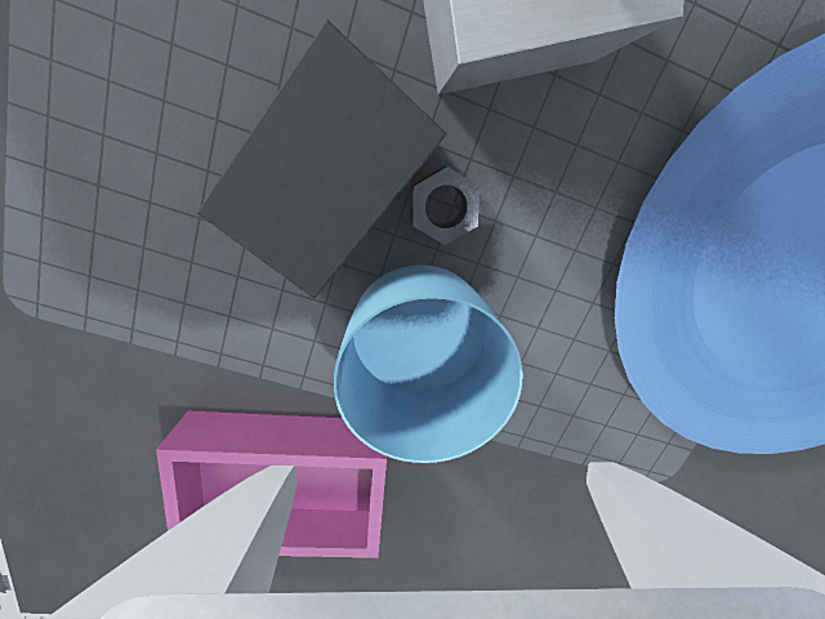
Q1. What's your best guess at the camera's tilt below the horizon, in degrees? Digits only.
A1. 70

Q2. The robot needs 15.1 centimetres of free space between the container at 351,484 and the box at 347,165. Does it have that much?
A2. no

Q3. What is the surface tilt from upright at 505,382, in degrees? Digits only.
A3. 1

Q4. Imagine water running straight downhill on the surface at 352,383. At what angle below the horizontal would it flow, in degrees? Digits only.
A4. 88

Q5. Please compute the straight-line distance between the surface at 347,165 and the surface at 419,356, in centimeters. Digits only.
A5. 11.7

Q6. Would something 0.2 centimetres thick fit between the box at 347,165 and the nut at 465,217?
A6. yes

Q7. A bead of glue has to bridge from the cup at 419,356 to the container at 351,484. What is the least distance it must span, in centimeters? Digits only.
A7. 2.4

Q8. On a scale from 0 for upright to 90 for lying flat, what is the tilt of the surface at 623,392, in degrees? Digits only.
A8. 90

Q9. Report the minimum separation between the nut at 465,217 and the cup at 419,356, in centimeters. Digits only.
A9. 1.4

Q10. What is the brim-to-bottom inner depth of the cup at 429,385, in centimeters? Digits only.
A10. 5.9

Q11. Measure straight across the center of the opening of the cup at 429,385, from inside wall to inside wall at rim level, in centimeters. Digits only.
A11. 8.0

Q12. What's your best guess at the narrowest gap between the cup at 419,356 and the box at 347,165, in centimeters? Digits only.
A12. 1.9

